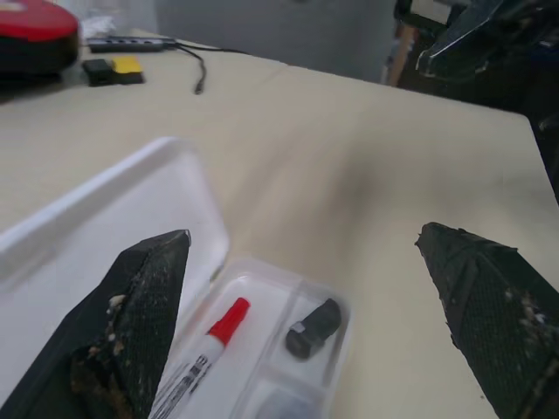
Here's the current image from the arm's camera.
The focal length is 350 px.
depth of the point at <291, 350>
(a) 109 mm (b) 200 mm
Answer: (b) 200 mm
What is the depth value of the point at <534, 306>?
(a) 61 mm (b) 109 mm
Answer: (a) 61 mm
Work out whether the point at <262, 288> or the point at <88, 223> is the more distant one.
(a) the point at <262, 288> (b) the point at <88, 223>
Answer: (a) the point at <262, 288>
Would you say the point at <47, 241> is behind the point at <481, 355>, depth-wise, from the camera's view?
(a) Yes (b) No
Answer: (a) Yes
